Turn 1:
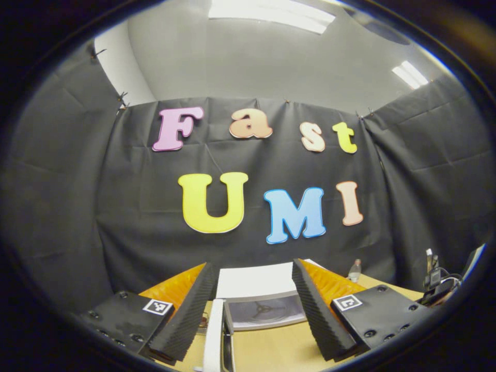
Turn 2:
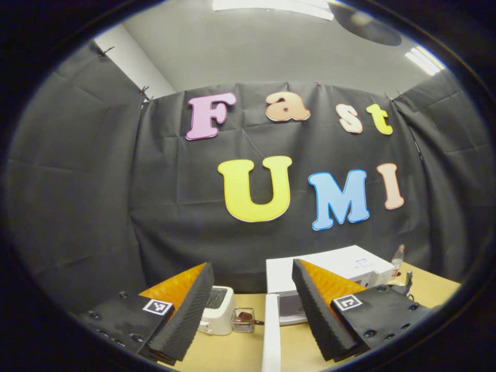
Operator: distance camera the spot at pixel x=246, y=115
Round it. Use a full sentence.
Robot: From where the picture was taken, the spot at pixel x=246, y=115 is about 87 centimetres away.
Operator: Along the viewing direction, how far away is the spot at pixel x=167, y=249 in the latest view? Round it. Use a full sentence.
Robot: The range from the camera to the spot at pixel x=167, y=249 in the latest view is 70 centimetres.
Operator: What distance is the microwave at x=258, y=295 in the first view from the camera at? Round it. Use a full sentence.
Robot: Along the camera's viewing axis, the microwave at x=258, y=295 in the first view is 40 centimetres out.
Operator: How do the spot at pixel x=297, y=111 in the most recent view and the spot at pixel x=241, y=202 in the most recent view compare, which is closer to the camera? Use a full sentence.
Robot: In the depth comparison of the spot at pixel x=297, y=111 in the most recent view and the spot at pixel x=241, y=202 in the most recent view, the closer one is the spot at pixel x=241, y=202 in the most recent view.
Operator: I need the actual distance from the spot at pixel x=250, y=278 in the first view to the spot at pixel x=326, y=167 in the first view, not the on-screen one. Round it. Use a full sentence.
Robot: The vector from the spot at pixel x=250, y=278 in the first view to the spot at pixel x=326, y=167 in the first view has a length of 82 centimetres.
